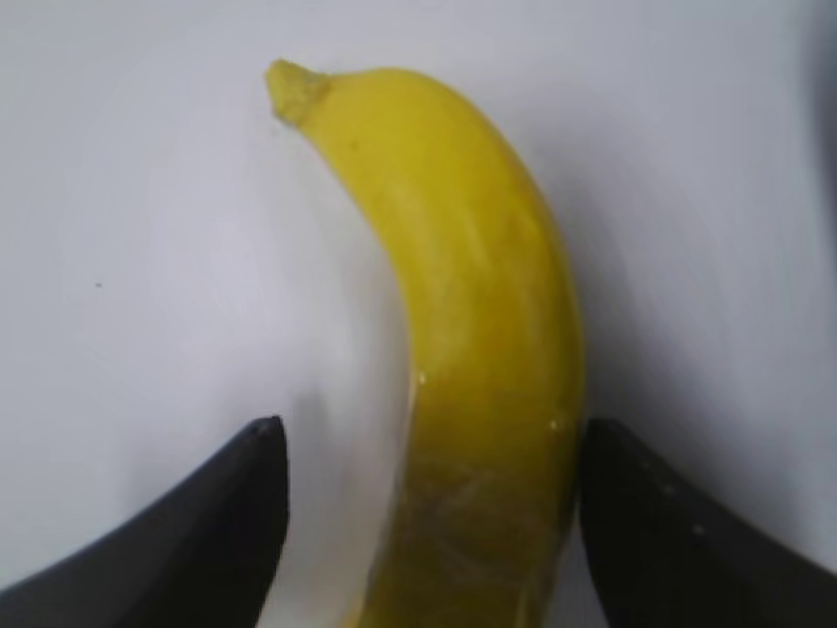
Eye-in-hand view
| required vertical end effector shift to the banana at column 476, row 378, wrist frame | 2 centimetres up |
